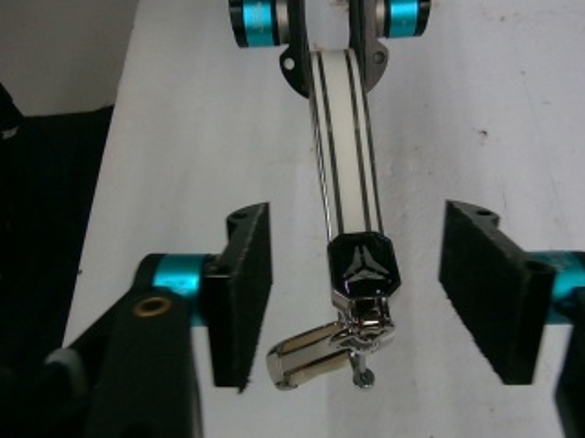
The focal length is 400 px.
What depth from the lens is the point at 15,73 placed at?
1.09 metres

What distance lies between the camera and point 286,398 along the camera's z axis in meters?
0.21

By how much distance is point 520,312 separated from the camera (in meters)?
0.07

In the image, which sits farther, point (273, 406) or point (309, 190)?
point (309, 190)

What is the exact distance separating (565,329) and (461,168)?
0.11m

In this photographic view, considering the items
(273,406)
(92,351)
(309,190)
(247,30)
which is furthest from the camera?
(309,190)

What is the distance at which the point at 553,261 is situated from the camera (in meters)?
0.08

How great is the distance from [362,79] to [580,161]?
0.22 meters

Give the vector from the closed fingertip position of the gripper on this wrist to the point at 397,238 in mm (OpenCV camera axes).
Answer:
(49, 5, 128)

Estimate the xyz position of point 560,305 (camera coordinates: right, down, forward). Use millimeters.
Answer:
(53, 17, 75)

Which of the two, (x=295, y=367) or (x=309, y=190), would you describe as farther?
(x=309, y=190)

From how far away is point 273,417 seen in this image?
0.675ft

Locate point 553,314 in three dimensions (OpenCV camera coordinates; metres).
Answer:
(0.052, 0.019, 0.076)

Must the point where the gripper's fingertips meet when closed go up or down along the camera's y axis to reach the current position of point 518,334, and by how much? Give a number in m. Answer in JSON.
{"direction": "down", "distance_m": 0.017}

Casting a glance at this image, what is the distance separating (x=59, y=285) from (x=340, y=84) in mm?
310

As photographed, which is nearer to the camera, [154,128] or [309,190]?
[309,190]

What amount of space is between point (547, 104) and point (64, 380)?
0.32 m

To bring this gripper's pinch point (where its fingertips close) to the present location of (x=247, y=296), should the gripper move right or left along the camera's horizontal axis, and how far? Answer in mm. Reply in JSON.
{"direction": "left", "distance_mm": 25}

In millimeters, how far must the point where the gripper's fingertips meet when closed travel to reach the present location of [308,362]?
38

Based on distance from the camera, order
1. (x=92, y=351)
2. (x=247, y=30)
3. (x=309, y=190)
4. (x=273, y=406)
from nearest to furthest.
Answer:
(x=92, y=351)
(x=247, y=30)
(x=273, y=406)
(x=309, y=190)

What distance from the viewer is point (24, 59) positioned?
1.11m

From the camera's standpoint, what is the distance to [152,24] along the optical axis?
0.32 m

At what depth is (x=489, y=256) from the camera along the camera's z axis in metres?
0.09

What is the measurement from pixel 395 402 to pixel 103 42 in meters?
1.24

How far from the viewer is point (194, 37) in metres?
0.31

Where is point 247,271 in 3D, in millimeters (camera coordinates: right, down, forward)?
(-10, 11, 88)
